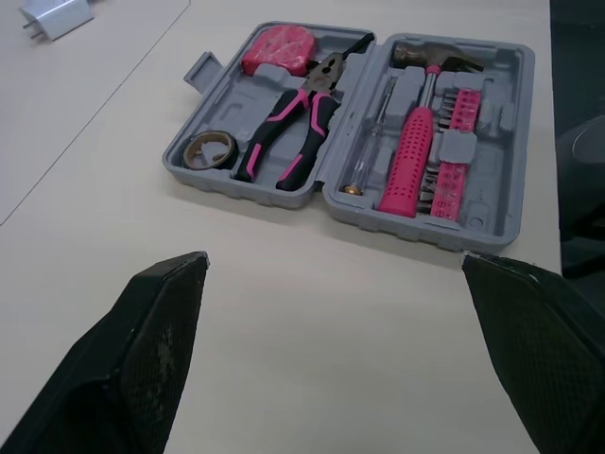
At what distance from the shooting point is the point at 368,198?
237 mm

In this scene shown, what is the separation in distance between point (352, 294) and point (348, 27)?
25.3 cm

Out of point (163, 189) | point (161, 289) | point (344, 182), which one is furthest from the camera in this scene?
point (163, 189)

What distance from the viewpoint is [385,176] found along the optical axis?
0.841ft

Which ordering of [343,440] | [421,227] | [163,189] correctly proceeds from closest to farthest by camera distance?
1. [343,440]
2. [421,227]
3. [163,189]

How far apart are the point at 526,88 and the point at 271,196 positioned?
0.204 meters

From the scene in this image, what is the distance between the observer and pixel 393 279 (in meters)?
0.224

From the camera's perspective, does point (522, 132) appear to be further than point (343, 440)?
Yes

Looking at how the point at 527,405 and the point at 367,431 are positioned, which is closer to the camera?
the point at 527,405

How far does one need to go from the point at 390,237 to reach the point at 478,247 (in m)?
0.052

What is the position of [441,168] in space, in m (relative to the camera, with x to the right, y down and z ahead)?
(0.091, -0.038, 0.246)

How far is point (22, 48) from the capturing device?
1.474 ft

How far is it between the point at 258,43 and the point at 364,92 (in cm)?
12.1

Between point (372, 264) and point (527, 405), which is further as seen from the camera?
point (372, 264)

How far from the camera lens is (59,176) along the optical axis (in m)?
0.311

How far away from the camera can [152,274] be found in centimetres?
7.6

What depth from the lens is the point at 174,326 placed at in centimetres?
7.5

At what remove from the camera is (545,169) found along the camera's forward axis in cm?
25.7

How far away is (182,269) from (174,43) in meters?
0.404

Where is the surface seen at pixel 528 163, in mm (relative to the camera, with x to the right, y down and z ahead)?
(159, -45, 261)

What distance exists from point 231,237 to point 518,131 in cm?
20.9

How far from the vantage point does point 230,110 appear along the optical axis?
314mm

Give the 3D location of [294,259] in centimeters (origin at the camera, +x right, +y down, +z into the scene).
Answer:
(-0.6, 2.1, 23.7)
